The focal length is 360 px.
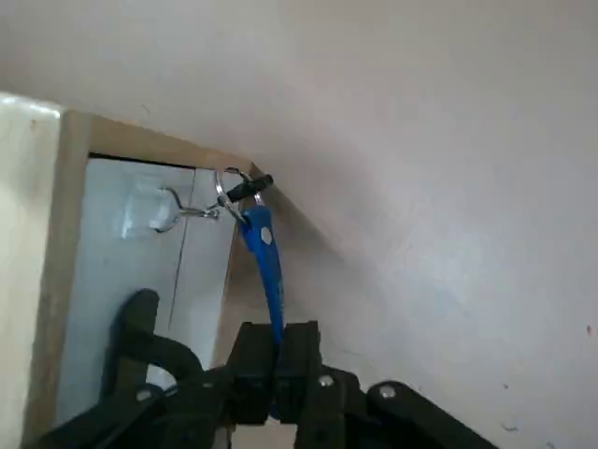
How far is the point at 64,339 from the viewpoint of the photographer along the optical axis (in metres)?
0.118

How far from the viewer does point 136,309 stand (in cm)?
15.2

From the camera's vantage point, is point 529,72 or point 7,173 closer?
point 7,173

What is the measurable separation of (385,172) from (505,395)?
0.210m

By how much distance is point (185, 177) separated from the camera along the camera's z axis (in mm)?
178

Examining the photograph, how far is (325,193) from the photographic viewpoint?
29.5 centimetres

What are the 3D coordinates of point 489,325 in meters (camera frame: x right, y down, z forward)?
(0.153, 0.079, 0.293)

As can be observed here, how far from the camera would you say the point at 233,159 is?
0.812 ft

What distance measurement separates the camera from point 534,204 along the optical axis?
27.9cm

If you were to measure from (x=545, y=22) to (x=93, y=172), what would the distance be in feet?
1.046

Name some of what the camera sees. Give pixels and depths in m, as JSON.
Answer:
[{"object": "hook", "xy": [193, 212], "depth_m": 0.177}]

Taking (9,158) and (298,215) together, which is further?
(298,215)

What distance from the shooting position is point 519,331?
291 millimetres

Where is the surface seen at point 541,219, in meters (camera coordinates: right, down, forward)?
(0.187, -0.007, 0.280)

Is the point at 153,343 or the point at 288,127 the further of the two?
the point at 288,127

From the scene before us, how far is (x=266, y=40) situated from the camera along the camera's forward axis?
0.942 feet

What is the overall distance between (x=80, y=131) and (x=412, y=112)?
0.240m

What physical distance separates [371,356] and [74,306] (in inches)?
9.56
